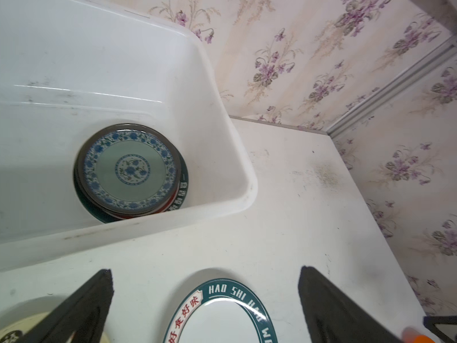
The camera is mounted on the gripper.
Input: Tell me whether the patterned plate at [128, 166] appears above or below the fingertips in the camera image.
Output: Above
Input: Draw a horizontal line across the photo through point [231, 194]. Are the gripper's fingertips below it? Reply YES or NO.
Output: YES
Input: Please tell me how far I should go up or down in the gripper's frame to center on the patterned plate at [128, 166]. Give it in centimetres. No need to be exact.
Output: Down: 5 cm
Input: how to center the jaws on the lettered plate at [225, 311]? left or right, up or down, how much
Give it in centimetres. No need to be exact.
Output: Right: 3 cm, then down: 22 cm
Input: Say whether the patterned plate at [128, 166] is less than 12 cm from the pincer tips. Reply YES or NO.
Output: NO
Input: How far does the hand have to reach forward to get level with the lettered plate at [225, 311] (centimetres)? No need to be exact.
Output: 11 cm
